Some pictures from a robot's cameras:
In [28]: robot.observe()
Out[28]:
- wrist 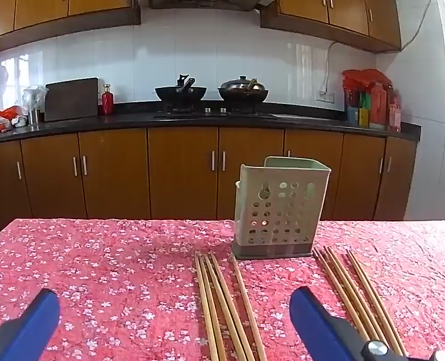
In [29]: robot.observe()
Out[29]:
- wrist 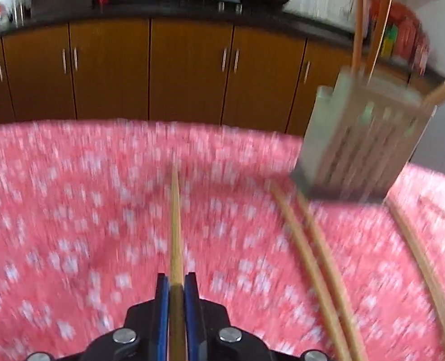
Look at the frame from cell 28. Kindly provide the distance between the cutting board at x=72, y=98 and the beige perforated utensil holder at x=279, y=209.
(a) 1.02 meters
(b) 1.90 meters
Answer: (b) 1.90 meters
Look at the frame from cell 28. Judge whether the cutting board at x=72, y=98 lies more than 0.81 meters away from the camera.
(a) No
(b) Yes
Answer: (b) Yes
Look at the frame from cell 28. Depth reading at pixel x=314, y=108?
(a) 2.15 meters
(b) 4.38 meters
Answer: (a) 2.15 meters
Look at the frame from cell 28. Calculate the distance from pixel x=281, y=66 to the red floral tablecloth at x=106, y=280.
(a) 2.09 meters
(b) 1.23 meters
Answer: (a) 2.09 meters
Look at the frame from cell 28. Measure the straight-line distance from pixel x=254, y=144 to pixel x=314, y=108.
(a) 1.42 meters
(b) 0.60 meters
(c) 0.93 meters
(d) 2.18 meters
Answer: (c) 0.93 meters
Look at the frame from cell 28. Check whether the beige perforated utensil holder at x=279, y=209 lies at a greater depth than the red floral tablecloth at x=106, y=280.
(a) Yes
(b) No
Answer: (a) Yes
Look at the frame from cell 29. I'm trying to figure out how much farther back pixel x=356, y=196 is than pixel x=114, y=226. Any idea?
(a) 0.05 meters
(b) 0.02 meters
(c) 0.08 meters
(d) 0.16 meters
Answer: (c) 0.08 meters
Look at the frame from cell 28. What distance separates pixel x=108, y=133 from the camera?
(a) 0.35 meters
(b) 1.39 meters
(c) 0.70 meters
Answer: (b) 1.39 meters
